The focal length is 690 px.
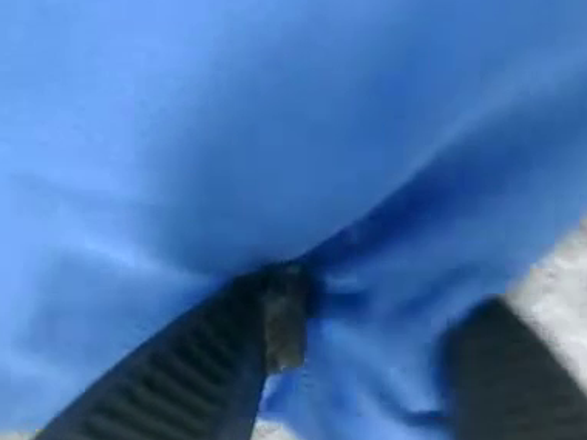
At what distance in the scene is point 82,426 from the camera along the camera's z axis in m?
0.089

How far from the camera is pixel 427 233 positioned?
4.36 inches

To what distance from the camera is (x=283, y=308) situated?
4.61 inches

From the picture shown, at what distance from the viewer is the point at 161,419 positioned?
9.1 cm

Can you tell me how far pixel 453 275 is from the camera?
11.4cm
